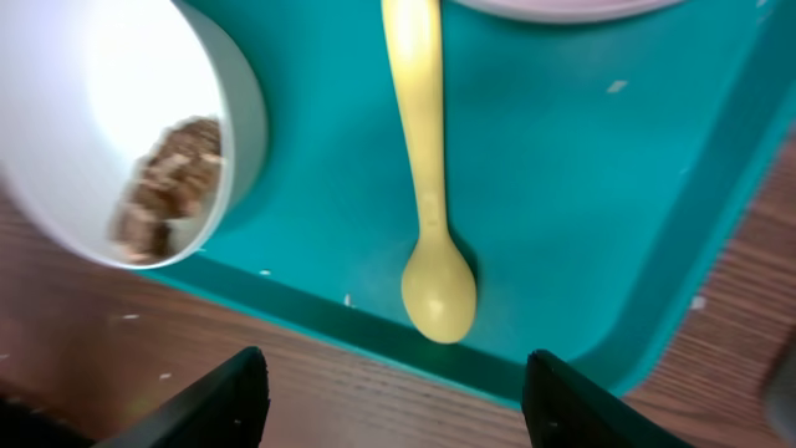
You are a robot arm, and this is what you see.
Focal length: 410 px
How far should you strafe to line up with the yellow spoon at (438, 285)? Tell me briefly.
Roughly 1.9 cm right.

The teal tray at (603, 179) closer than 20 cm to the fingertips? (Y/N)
Y

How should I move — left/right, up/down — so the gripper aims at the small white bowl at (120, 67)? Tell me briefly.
Approximately 12.6 cm left and 5.9 cm up.

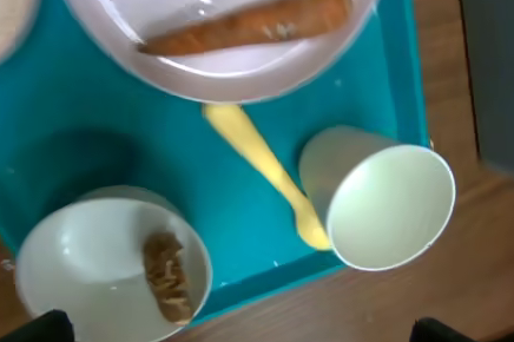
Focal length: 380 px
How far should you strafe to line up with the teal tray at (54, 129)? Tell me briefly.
Roughly 12.2 cm left.

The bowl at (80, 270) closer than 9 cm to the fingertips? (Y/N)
N

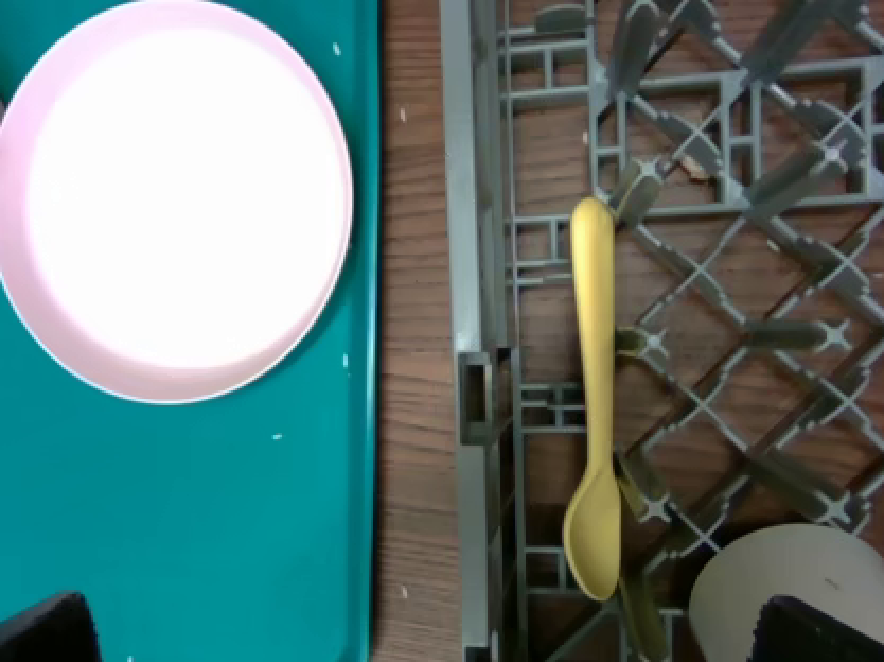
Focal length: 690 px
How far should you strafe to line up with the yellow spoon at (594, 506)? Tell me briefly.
Roughly 6.7 cm right.

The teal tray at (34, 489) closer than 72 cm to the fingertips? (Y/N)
Y

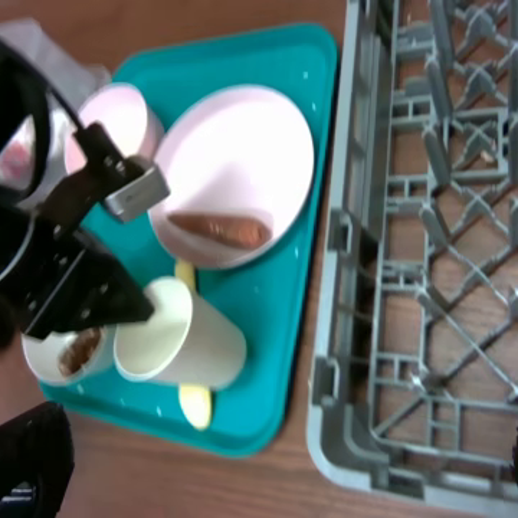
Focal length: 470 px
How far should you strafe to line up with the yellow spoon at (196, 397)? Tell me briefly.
Roughly 8.7 cm left.

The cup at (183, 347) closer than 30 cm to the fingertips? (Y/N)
Y

